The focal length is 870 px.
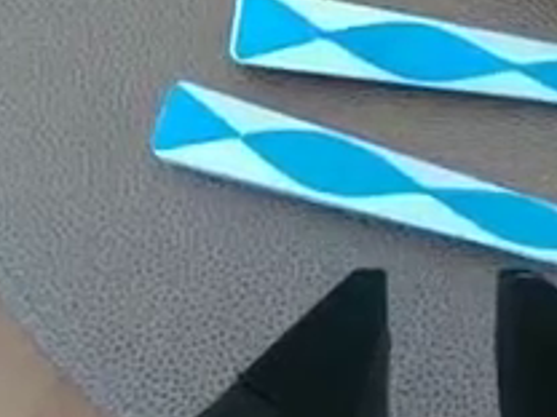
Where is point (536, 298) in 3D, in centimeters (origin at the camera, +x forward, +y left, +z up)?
(9.3, -2.8, -1.0)

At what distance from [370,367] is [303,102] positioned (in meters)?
0.096

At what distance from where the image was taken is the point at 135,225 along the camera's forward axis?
0.167 m

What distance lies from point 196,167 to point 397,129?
3.8 cm

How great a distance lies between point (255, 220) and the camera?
0.165 metres

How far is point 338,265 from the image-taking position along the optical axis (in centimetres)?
16.3

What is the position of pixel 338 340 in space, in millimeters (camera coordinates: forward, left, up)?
(82, -6, -12)

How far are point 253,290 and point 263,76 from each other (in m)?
0.041

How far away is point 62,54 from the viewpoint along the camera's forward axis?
0.172m

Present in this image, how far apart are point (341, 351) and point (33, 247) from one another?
4.03 inches

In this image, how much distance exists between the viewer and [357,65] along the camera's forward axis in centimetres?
16.3

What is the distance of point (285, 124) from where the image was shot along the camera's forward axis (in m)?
0.163

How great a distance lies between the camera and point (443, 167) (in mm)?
163

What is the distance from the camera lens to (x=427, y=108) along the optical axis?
0.165 meters
